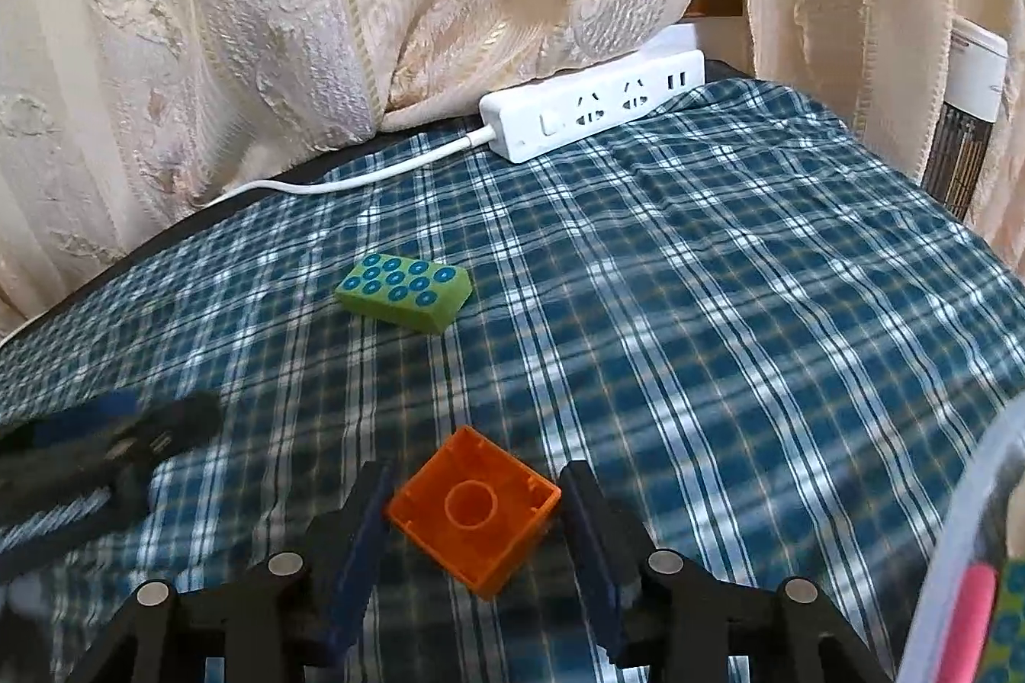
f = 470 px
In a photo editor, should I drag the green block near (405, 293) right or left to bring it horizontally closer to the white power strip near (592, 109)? right
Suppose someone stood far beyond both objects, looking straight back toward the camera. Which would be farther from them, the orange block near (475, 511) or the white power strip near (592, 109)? the orange block
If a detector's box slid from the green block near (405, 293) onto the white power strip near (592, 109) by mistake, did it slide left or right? right
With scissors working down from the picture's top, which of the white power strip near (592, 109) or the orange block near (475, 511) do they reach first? the white power strip
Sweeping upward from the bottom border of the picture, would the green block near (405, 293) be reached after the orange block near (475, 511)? yes
